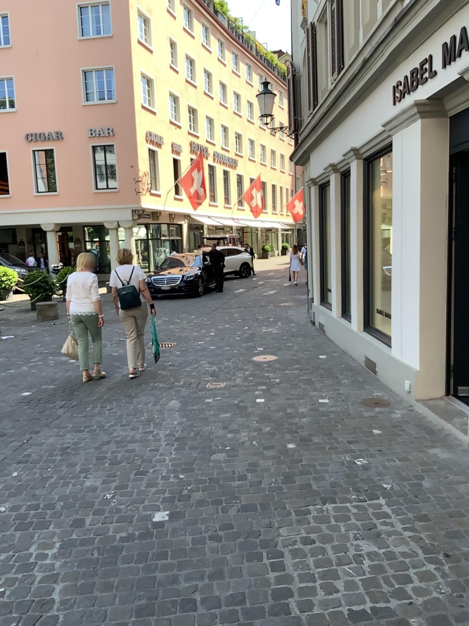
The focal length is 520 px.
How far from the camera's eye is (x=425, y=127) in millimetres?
4445

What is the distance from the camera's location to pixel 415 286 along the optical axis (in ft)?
15.5

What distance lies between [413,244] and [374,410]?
154 centimetres

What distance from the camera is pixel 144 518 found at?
3092 mm

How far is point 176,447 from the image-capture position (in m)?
4.15

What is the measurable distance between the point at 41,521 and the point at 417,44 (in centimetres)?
449

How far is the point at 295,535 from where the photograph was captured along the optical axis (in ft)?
9.18

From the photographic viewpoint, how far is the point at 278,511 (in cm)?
307

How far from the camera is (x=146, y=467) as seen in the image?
381cm

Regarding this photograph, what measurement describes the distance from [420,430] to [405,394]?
0.88 metres

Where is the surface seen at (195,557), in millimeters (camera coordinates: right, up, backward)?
(-205, -1258, -2674)

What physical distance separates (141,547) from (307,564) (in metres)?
0.89

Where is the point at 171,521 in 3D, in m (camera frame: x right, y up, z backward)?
(-0.37, -1.22, -3.04)

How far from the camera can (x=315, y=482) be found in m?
3.40

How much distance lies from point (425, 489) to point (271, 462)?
3.47 ft

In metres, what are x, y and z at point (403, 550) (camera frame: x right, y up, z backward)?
(0.84, -1.19, -2.61)

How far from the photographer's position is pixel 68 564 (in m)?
2.69
